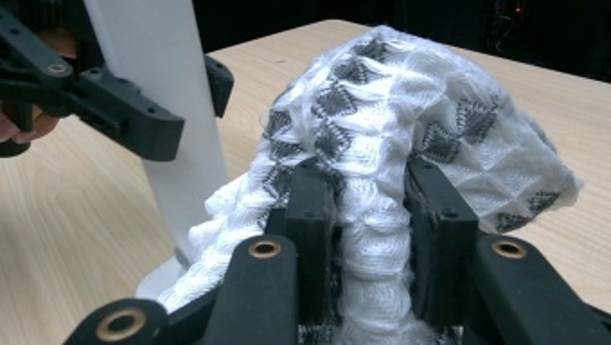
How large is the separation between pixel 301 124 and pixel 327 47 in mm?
519

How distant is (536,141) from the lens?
0.319ft

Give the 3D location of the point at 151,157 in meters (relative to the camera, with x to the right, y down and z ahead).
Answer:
(-0.059, -0.006, 0.155)

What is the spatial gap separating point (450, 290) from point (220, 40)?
55.43 inches

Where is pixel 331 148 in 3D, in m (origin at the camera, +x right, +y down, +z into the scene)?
(0.006, -0.006, 0.092)

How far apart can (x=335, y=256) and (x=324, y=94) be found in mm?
38

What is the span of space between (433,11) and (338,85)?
1.965 m

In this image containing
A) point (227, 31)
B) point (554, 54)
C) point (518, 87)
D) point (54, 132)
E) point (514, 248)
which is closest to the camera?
point (514, 248)

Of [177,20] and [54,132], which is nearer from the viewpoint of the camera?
[177,20]

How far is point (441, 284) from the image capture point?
75 mm

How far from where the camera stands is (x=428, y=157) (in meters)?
0.100

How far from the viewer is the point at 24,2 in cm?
17.2

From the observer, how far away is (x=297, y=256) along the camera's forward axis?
7.2 centimetres

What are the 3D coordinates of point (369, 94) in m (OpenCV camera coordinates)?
(0.015, -0.019, 0.092)

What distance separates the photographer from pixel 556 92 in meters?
0.426

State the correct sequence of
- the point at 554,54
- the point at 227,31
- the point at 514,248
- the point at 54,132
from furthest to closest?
the point at 554,54
the point at 227,31
the point at 54,132
the point at 514,248

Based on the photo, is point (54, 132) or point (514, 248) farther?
point (54, 132)

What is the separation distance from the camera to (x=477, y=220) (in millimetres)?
72

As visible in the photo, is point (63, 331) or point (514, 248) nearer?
point (514, 248)

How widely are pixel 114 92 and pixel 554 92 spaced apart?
45.7 centimetres

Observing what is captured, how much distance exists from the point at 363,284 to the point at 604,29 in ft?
6.620

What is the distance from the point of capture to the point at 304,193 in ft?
0.269

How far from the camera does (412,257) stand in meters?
0.084
